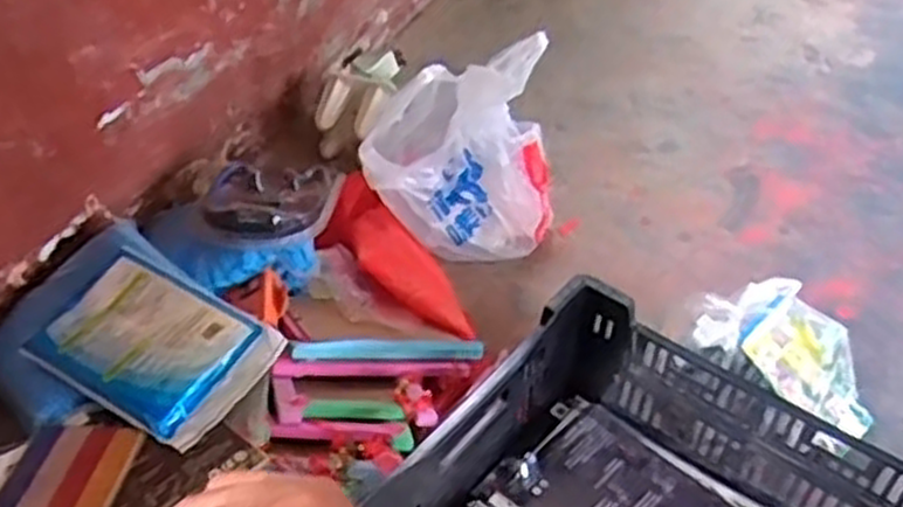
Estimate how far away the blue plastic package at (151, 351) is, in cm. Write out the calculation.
Opposite edges: (64, 295), (238, 402)
Actual span ≈ 19.9 cm
Span in the image = sqrt((238 - 64)^2 + (402 - 295)^2) = 204 px
Focal length ≈ 900 px
Depth = focal length * actual span / span in the image = 900 * 19.9 / 204 = 87.8 cm
